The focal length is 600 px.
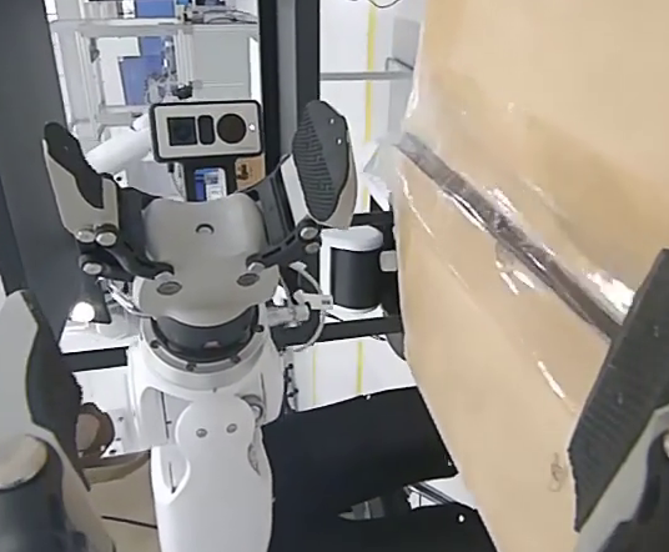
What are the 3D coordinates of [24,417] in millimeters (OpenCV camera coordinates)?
(-44, 20, 89)

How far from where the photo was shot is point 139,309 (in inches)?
12.24

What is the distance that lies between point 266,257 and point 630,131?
8.07 inches

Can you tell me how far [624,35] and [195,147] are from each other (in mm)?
279

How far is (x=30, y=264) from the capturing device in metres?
0.675

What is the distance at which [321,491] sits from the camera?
807 millimetres

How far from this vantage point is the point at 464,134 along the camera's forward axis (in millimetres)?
180

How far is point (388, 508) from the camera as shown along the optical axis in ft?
2.788

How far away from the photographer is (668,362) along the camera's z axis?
78 mm

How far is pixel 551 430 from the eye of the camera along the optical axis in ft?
0.531

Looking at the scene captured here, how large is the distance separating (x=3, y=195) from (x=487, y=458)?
1.888 ft

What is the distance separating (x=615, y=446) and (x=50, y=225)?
779mm

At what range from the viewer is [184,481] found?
1.323 feet

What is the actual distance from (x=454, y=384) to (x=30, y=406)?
16.0 centimetres

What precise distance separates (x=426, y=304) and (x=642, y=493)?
0.173 metres

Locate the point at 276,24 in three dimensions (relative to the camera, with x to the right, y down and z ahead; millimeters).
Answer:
(-82, -332, 804)

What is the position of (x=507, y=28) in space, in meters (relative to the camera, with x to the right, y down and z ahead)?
(0.046, -0.066, 0.158)

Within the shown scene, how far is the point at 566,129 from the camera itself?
135mm
